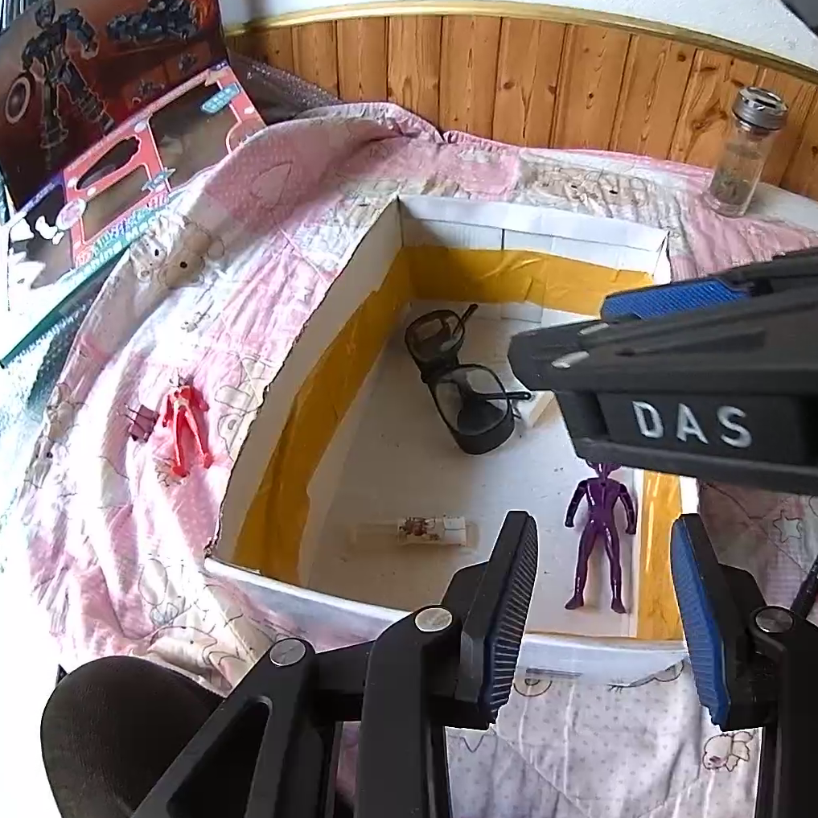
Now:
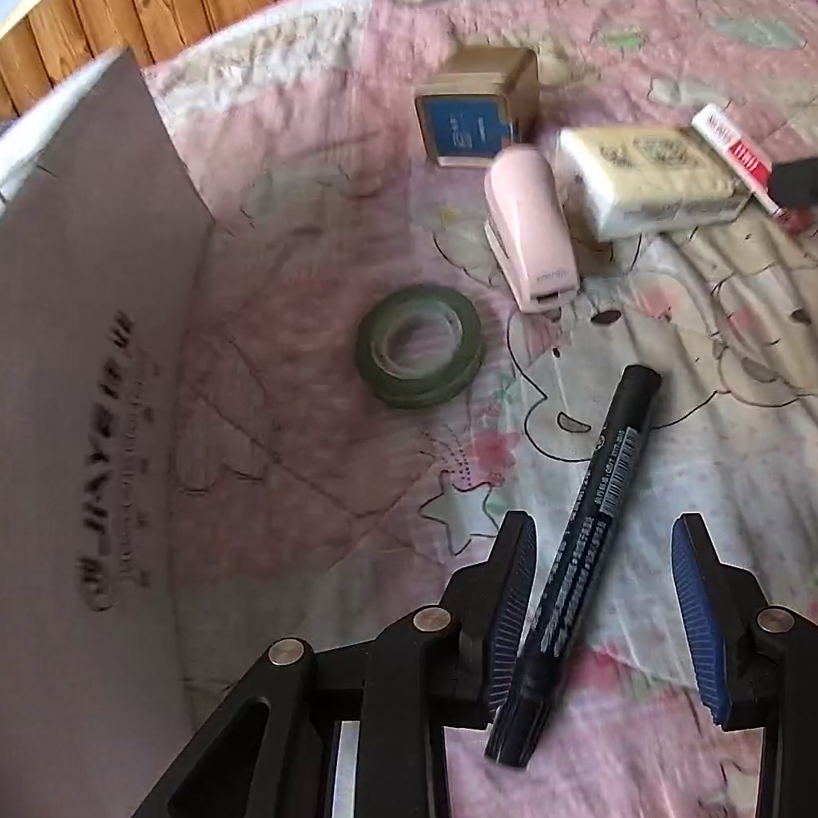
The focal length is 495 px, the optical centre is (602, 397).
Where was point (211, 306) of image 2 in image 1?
hidden
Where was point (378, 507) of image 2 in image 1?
[754, 515]
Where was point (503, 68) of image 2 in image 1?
hidden
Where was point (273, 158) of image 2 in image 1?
hidden
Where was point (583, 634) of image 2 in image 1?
out of view
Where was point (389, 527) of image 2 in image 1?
[759, 524]
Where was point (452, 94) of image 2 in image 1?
hidden
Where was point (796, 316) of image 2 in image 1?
out of view
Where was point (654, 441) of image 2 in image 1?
out of view
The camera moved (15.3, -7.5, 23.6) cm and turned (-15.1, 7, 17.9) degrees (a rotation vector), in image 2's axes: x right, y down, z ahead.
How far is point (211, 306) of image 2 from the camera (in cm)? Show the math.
In image 1: hidden, so can't triangulate
Estimated depth ≈ 17.2 cm
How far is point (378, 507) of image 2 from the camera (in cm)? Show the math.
In image 1: (754, 515)
Lens distortion: too large to triangulate
Estimated depth ≈ 14.6 cm
